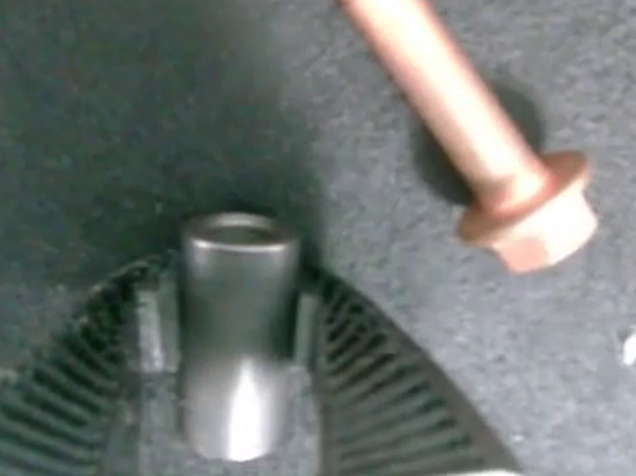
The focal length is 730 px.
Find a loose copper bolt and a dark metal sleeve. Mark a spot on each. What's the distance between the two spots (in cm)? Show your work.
Loose copper bolt: at (395, 25), depth ≈ 10.6 cm
Dark metal sleeve: at (240, 343), depth ≈ 11.5 cm
Offset across the image ≈ 5.3 cm
Depth offset = 11.5 - 10.6 = 0.9 cm
Straight-line distance = √(offset across the image² + depth offset²) = √(5.3² + 0.9²) = 5.4 cm
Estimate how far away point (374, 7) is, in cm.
10.6
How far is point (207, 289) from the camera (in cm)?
11.3
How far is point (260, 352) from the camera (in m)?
0.116
